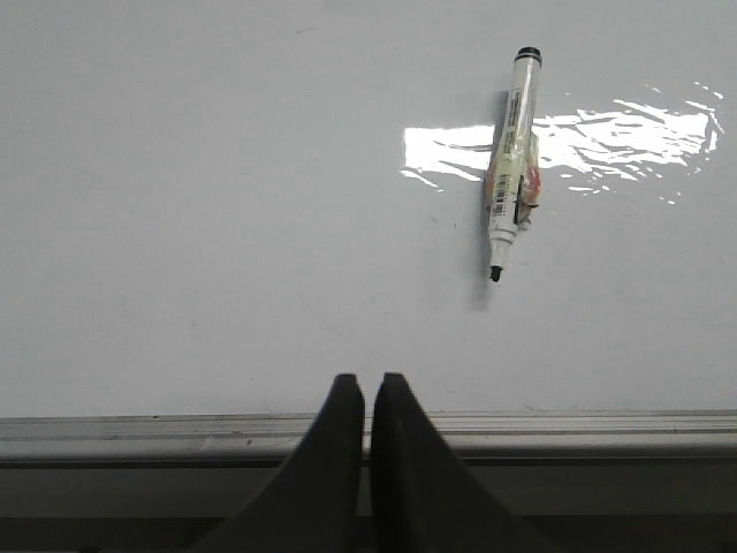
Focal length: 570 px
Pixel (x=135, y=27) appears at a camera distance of 0.355 metres.
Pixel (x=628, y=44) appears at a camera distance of 0.347 metres.
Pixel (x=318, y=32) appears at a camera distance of 0.353 metres.
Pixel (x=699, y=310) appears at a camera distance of 0.303 metres.
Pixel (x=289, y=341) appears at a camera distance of 0.299 metres.
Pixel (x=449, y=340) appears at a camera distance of 0.299 metres.
